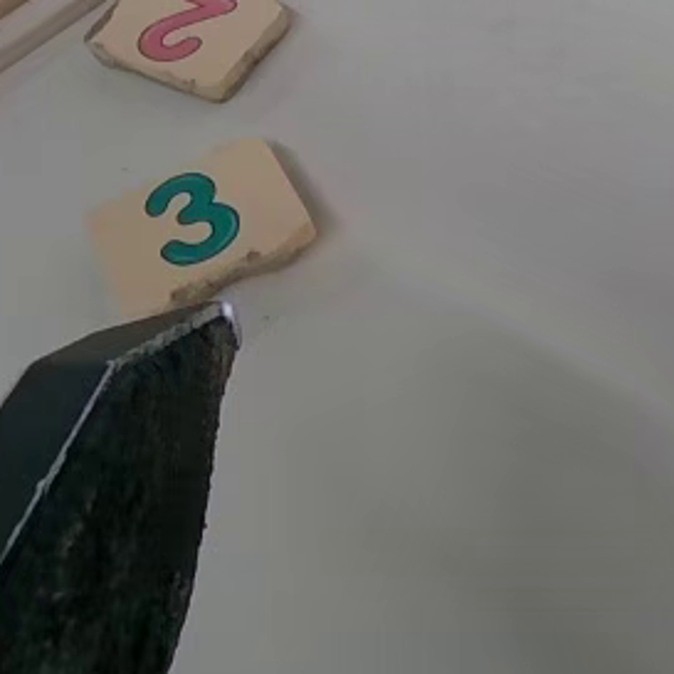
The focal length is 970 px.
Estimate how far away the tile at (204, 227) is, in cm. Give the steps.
Actual span ~ 3.6 cm
Opposite edges: (104, 273), (293, 187)
Span in the image = sqrt((293 - 104)**2 + (273 - 187)**2) = 208 px
Depth = focal length * actual span / span in the image = 970 * 3.6 / 208 = 16.8 cm
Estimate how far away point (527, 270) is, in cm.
16.2
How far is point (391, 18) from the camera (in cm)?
20.0
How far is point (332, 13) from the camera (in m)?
0.202
